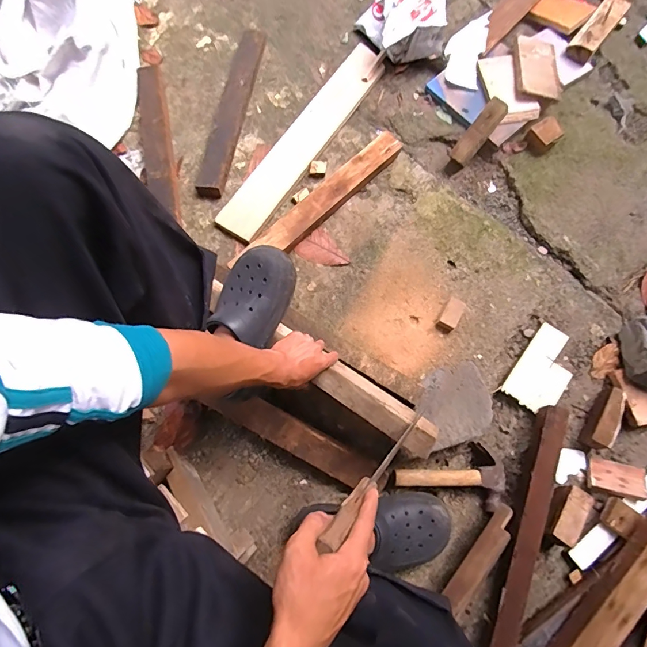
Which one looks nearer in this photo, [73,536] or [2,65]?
[73,536]

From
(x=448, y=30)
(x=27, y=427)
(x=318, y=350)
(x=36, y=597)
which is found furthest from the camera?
(x=448, y=30)

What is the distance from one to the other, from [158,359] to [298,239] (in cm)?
60.9

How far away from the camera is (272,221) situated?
3.117 feet

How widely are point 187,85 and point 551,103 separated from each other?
93.7 cm

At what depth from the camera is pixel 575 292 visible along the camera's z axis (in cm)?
90.6

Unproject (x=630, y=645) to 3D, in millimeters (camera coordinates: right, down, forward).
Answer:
(508, 532, 678)

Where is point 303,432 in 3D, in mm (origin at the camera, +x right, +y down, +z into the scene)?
(-38, 204, 771)

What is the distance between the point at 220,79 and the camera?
108.9 centimetres

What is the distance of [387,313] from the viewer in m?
0.891

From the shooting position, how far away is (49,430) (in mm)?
279

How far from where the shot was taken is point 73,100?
1.034 meters

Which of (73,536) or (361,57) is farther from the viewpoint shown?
(361,57)

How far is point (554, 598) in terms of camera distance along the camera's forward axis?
27.94 inches

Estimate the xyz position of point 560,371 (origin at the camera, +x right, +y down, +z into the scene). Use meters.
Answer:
(0.479, 0.097, 0.828)

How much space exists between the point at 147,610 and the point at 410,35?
1.214m

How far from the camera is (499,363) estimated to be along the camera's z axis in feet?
2.811

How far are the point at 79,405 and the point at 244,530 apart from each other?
584 millimetres

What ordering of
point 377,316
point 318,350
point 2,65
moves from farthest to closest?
point 2,65 > point 377,316 > point 318,350

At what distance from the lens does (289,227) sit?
35.59 inches

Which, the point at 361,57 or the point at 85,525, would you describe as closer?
the point at 85,525

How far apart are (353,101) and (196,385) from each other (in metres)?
0.923

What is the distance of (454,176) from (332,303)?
0.472 metres
